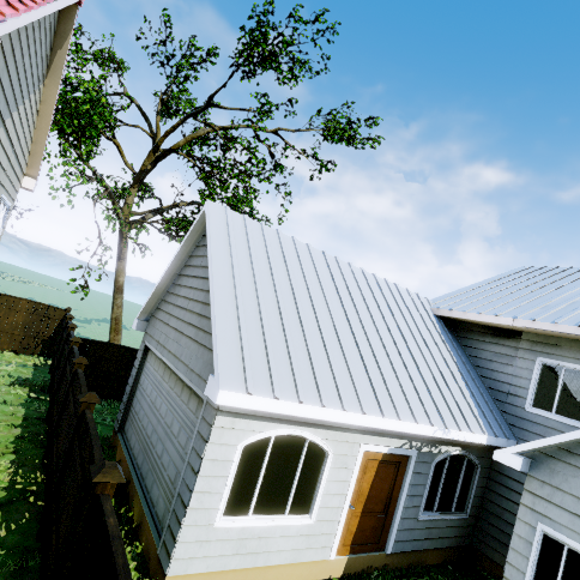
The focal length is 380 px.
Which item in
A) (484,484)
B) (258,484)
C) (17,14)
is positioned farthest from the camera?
(484,484)

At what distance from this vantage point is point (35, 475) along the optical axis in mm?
8047

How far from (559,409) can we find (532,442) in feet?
11.7

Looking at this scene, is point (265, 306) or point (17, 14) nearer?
point (17, 14)

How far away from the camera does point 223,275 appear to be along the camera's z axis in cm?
708

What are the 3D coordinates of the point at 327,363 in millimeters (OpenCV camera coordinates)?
(712, 1387, 7099)

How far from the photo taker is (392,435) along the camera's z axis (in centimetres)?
783

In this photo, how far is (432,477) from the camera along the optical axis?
28.5 feet

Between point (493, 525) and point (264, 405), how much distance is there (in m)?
7.81

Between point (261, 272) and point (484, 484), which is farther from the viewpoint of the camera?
point (484, 484)

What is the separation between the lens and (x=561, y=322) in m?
9.02

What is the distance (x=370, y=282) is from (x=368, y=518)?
5.82m

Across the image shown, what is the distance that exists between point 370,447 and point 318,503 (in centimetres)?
147

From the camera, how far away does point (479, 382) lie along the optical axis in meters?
10.5

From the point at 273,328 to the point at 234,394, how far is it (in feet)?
5.69

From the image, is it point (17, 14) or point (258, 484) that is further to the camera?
point (258, 484)

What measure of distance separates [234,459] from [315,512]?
2153 mm

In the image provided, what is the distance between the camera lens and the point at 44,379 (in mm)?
14442

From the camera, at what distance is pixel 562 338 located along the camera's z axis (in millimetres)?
9348

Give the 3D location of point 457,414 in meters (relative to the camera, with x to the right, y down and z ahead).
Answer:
(3.84, 2.86, 8.64)

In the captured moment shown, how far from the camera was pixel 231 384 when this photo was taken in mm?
5478

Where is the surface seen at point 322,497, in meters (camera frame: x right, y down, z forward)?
(0.62, 3.86, 6.99)

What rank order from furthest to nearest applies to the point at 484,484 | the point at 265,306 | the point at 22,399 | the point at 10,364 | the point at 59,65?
the point at 10,364 > the point at 22,399 > the point at 484,484 > the point at 59,65 > the point at 265,306
